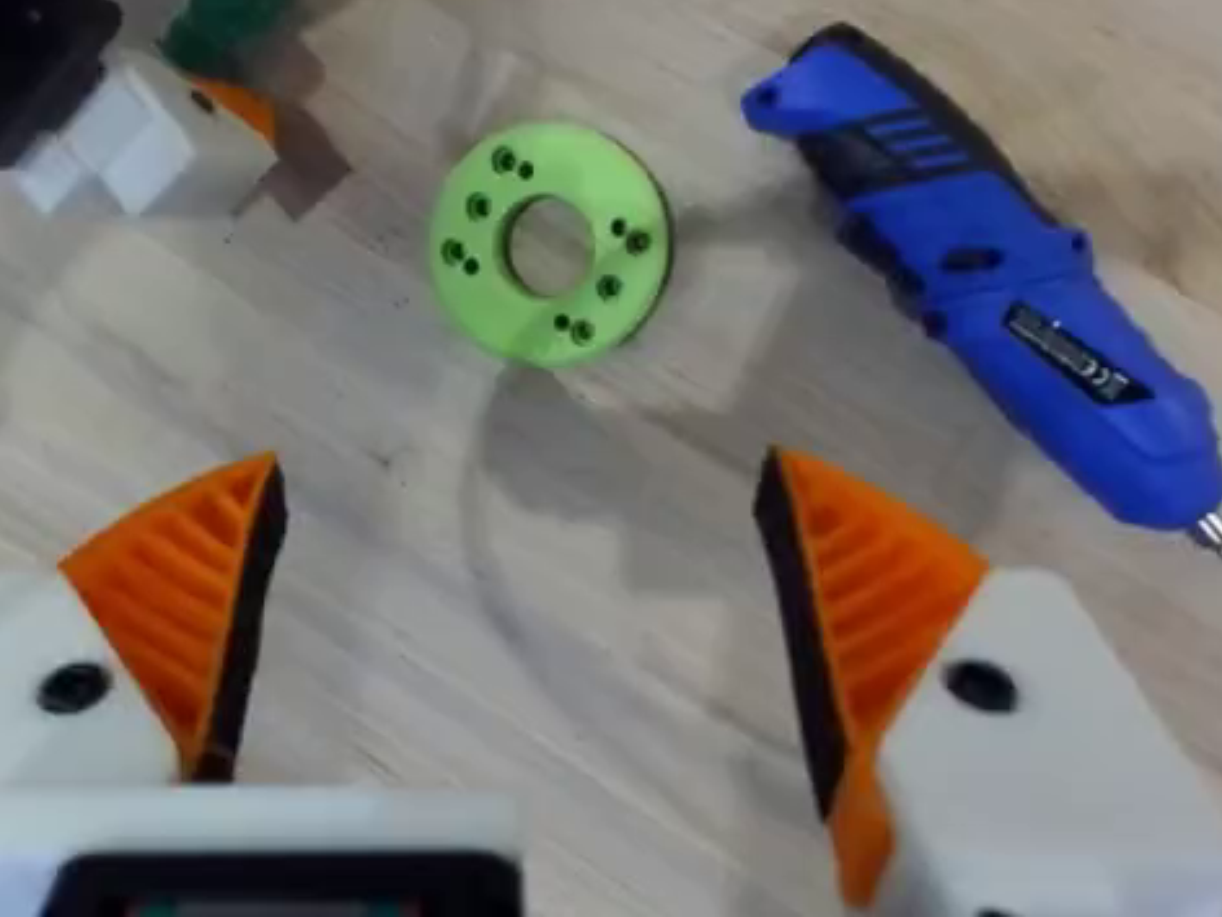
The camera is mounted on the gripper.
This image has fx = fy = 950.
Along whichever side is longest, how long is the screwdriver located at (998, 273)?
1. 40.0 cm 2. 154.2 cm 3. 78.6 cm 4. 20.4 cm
4
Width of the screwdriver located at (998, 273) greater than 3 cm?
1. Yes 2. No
1
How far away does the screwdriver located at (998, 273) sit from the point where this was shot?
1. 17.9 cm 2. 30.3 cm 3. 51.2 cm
2
